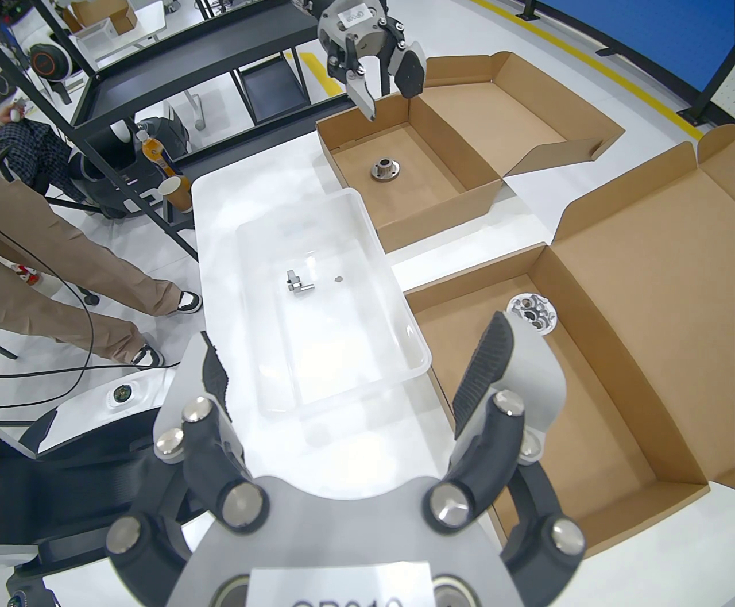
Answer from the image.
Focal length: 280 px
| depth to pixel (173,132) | 48.2 inches |
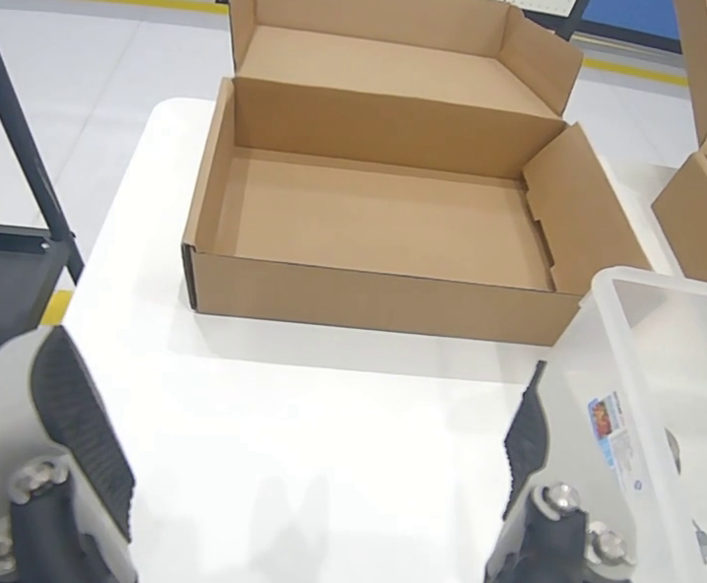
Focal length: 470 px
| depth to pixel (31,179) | 19.1 inches |
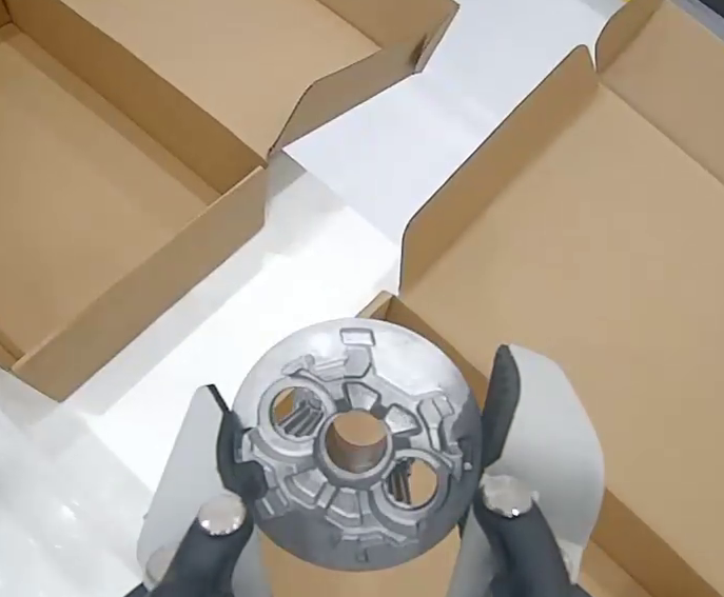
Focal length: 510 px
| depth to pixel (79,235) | 15.6 inches |
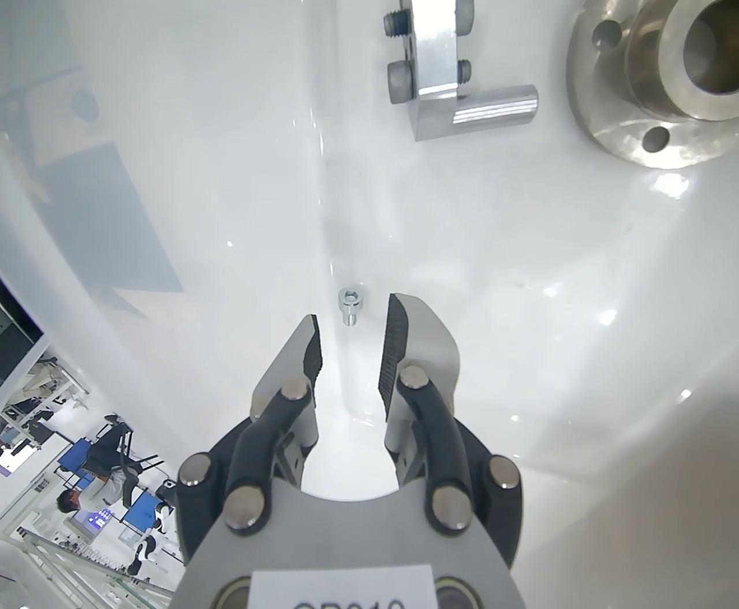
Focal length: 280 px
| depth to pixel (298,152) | 4.4 inches |
